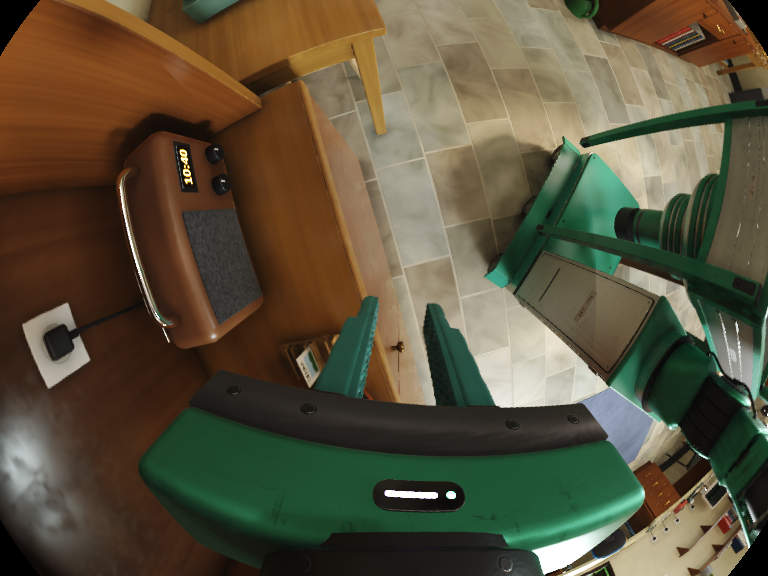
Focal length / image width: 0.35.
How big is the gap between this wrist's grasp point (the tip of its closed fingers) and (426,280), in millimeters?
921

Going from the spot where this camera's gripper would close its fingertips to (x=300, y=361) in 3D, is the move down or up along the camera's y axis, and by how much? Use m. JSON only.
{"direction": "down", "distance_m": 0.083}

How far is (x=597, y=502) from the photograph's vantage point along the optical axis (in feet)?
0.112

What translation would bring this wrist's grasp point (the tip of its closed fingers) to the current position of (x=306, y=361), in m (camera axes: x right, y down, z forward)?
(-0.125, 0.086, 0.164)

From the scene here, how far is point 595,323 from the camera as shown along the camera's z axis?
1.520 feet

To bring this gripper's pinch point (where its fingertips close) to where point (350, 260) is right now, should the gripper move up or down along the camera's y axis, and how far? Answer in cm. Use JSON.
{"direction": "up", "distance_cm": 5.8}

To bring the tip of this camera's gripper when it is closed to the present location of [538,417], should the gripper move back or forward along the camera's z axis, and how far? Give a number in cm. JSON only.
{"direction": "back", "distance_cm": 13.9}

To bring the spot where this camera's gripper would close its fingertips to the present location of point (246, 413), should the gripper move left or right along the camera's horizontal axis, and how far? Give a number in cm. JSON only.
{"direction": "left", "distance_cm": 5.0}

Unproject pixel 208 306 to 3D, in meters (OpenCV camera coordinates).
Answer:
(-0.188, 0.020, 0.247)

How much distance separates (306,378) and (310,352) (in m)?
0.041

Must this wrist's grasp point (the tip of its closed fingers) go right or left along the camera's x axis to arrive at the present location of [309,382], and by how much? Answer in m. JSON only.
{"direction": "left", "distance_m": 0.121}

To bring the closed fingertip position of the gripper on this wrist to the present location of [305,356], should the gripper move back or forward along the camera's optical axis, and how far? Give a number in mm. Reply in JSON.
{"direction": "forward", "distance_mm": 165}

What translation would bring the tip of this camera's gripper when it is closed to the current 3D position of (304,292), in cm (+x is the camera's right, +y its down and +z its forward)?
(-13.0, -1.4, 17.9)

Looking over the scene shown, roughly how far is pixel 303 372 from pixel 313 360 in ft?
0.108

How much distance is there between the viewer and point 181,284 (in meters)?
0.227

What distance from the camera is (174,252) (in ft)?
0.720

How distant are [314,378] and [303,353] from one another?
0.044 meters

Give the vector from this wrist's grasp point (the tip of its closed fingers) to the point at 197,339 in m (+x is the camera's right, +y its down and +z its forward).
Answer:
(-0.219, 0.037, 0.039)

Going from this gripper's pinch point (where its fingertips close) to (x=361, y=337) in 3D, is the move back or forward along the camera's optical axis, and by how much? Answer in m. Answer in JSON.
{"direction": "back", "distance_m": 0.071}

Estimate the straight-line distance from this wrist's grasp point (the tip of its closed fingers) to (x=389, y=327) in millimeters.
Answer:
395
